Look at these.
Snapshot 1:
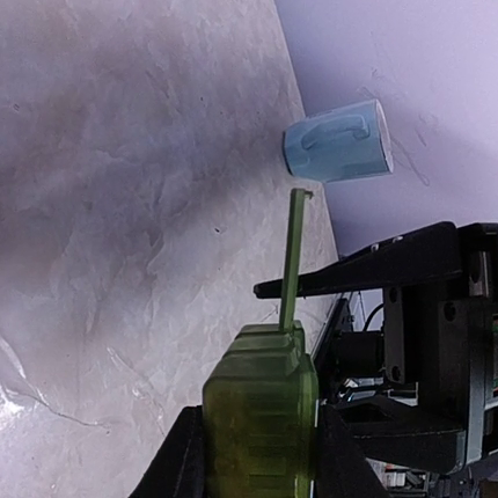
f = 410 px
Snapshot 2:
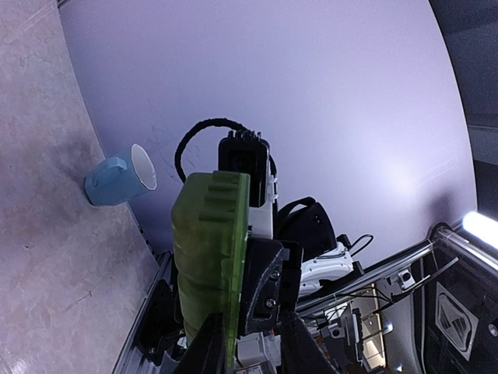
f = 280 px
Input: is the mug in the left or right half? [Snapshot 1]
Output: Right.
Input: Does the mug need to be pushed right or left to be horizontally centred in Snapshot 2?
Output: Right.
